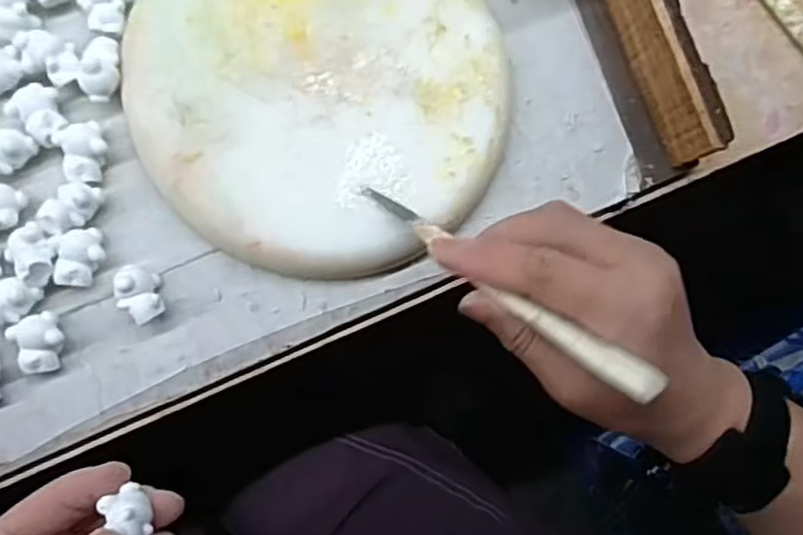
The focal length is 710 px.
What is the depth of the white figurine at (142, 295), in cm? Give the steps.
Edges: (140, 265), (140, 326)
Real size ≈ 2.6 cm
Size in pixels = 326 - 265 = 61 px
Depth = focal length · real size / size in pixels = 710 · 2.6 / 61 = 30.3 cm
